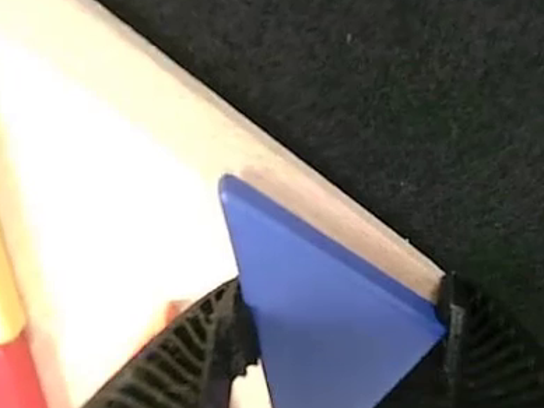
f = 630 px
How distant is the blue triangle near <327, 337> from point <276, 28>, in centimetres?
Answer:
5.9 cm.
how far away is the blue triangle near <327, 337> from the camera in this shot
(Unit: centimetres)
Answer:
12.2 cm.
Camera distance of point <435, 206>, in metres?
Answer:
0.127 m.
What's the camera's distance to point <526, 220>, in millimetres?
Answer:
126 mm.
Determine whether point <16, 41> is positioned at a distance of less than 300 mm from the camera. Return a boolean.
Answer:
True
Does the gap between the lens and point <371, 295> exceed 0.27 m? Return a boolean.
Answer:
False
